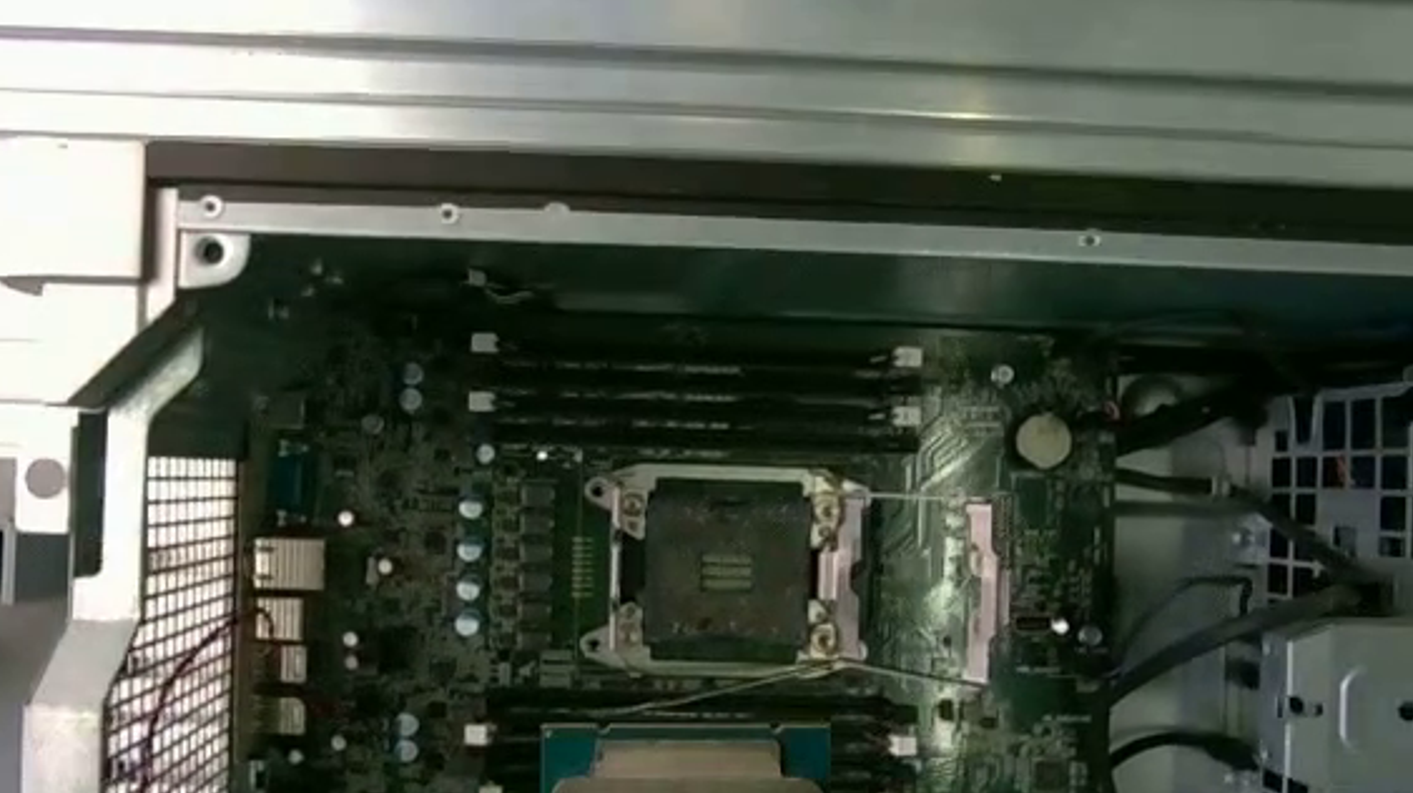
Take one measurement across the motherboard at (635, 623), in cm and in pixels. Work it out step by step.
Actual size ~ 30.1 cm
Edges: (258, 600), (1107, 653)
Apparent size = sqrt((1107 - 258)**2 + (653 - 600)**2) = 851 px
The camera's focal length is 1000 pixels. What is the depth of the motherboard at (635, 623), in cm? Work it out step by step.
Depth = focal length * actual size / apparent size = 1000 * 30.1 / 851 = 35.4 cm
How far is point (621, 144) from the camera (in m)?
0.38
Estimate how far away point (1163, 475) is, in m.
0.38
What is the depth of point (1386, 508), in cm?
31.7
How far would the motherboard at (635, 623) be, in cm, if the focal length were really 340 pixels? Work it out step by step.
Depth = focal length * actual size / apparent size = 340 * 30.1 / 851 = 12.0 cm
